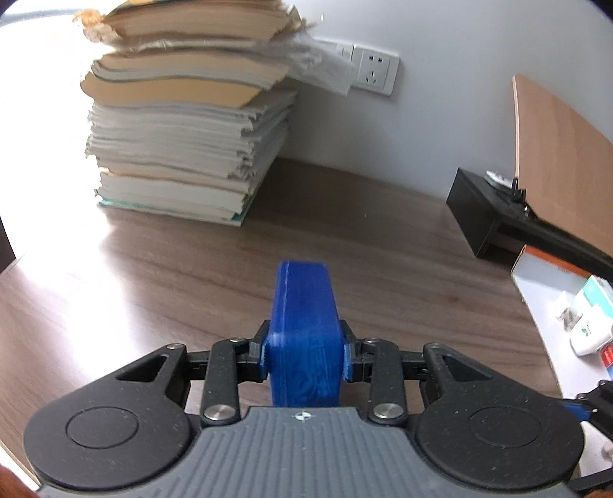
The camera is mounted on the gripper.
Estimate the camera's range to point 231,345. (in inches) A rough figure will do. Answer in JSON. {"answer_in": 4}
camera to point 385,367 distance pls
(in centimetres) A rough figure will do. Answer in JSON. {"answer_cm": 9}
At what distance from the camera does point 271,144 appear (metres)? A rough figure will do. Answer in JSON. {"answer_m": 0.36}
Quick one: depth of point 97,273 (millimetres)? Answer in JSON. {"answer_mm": 222}
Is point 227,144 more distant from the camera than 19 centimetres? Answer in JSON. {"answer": true}
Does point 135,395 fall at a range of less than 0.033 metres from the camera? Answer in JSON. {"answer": false}
